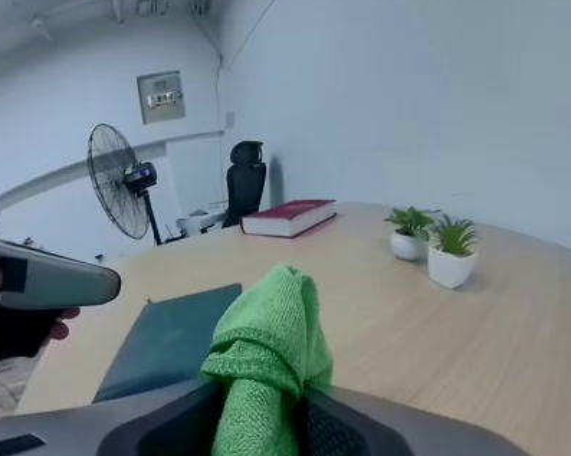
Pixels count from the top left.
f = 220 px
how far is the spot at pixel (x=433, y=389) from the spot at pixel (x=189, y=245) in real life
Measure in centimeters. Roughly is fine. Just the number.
62
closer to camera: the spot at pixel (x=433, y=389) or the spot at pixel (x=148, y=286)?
spot at pixel (x=433, y=389)
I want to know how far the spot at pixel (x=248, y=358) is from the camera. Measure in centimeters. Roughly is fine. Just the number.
7
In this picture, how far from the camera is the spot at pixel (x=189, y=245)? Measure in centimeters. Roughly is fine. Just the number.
59
